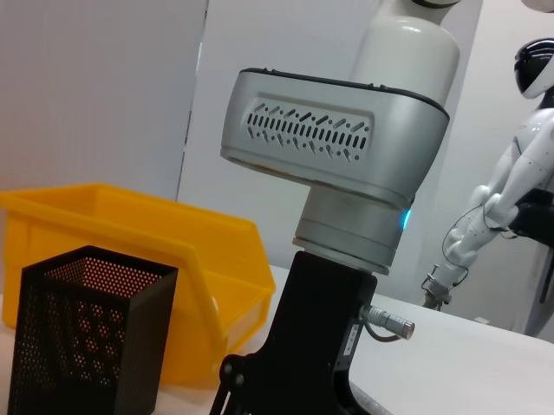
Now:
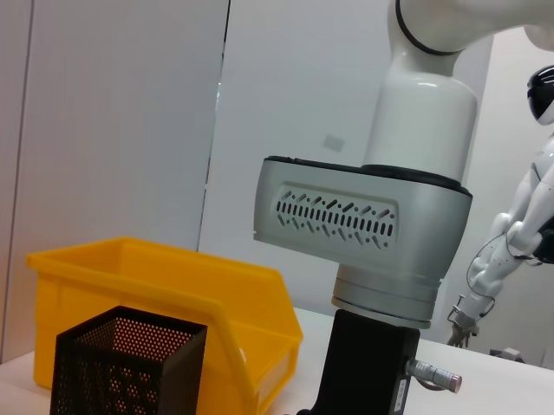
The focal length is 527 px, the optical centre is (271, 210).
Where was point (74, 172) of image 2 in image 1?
[48, 114]
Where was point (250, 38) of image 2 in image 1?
out of view
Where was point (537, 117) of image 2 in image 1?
[523, 90]
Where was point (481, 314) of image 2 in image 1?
[454, 284]
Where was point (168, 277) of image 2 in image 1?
[143, 225]
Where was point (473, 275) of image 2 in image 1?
[449, 246]
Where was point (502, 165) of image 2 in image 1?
[485, 138]
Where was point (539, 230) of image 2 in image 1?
[516, 203]
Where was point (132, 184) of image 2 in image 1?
[109, 132]
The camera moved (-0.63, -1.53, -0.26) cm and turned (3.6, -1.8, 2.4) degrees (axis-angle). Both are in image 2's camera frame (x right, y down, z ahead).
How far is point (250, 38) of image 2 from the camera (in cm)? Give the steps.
Same point in image 1: out of view, so can't triangulate
Estimated depth: about 84.3 cm
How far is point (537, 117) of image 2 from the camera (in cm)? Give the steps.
Same point in image 1: (523, 90)
Lens distortion: small
With the camera's turn undone = (523, 90) rotated by (-3.6, 1.8, -2.4) degrees = (536, 112)
Parallax in y = 112 - 117 = -5 px, too small to triangulate
Estimated depth: about 191.0 cm
